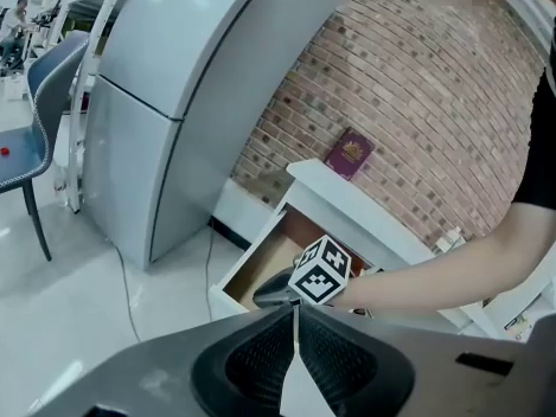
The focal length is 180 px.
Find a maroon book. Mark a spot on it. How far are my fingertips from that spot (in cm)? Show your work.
Where the fingertips would meet: pixel (303, 300), depth ≈ 11.0 cm
Maroon book: pixel (352, 148), depth ≈ 80.2 cm
Ahead = object depth − fingertip depth = 80.2 − 11.0 = 69.2 cm
Right of the fingertips ≈ 28.7 cm
Down from the fingertips ≈ -38.7 cm
Distance = √(ahead² + right² + down²) = √(69.2² + 28.7² + (-38.7)²) = 84.3 cm
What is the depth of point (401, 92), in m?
0.689
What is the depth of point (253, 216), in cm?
106.7
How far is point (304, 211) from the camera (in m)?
0.446
